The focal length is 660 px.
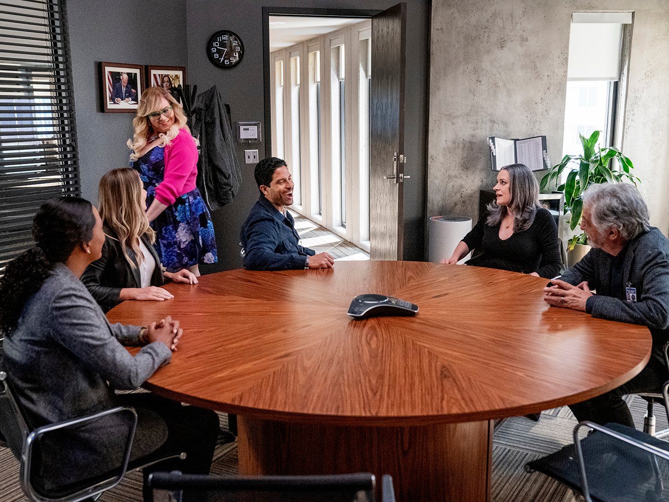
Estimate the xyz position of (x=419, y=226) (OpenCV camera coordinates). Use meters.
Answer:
(0.83, -0.24, 6.43)

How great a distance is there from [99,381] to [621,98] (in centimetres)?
611

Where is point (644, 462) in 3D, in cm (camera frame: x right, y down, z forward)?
(95, 65, 203)

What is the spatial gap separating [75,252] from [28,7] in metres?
2.85

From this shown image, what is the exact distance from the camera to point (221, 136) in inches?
202

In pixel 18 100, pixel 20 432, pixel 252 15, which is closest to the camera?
pixel 20 432

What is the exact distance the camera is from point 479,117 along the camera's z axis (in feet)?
20.6

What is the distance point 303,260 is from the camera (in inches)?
131

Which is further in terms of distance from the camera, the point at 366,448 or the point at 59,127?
the point at 59,127

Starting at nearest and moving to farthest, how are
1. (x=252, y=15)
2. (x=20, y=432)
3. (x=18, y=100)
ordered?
(x=20, y=432), (x=18, y=100), (x=252, y=15)

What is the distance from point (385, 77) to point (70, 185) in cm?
287

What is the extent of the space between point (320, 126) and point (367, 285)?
7.34 meters

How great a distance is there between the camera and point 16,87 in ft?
13.6

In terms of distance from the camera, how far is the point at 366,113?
8.07m

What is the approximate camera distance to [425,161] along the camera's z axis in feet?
20.7

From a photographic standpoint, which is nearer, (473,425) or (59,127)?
(473,425)

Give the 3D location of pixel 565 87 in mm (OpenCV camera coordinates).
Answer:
(2216, -1565, 6330)

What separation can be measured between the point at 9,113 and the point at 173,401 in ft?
8.60

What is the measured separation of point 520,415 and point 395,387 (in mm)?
341

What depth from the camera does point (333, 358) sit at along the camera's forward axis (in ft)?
6.82

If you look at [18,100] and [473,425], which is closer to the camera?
[473,425]

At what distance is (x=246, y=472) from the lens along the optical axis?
7.89 ft

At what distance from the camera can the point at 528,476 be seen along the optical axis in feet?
9.50
